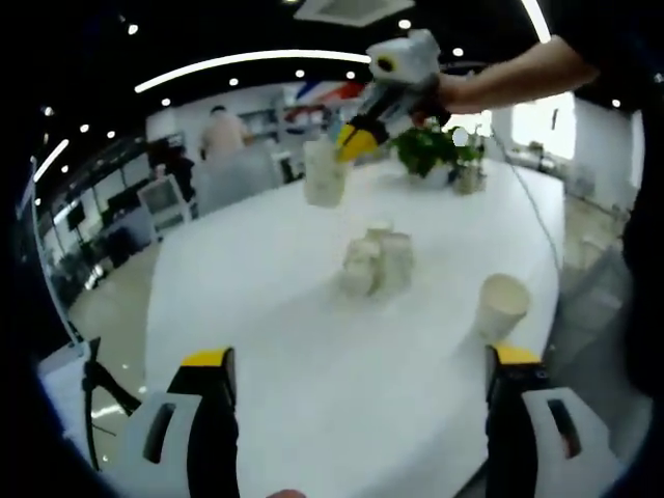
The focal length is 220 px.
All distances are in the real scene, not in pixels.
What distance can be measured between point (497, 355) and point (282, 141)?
5.207 metres

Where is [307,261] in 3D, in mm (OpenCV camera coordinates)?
(-105, 16, 481)

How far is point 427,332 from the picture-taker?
299 millimetres

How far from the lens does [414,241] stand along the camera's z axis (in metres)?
0.516

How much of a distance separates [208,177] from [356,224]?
81.0 cm

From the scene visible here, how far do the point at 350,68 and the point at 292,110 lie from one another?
2028mm

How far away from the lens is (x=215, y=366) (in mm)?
74

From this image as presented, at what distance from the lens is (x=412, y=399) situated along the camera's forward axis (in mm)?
216

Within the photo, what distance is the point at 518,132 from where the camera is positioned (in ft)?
10.937

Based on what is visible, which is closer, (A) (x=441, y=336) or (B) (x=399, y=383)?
(B) (x=399, y=383)

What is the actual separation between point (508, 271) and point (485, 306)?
23.8cm

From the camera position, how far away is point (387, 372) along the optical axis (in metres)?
0.253

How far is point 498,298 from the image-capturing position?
0.219 metres

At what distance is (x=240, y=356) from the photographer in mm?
279

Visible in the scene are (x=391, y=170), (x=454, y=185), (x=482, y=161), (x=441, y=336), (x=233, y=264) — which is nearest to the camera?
(x=441, y=336)

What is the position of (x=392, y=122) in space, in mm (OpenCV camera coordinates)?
(45, -158, 230)

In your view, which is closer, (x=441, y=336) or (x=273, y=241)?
(x=441, y=336)
